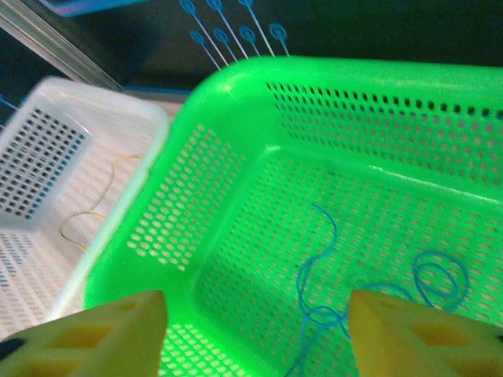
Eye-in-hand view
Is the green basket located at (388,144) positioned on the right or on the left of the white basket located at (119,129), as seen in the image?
right
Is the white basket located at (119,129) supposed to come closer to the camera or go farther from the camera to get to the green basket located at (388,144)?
closer
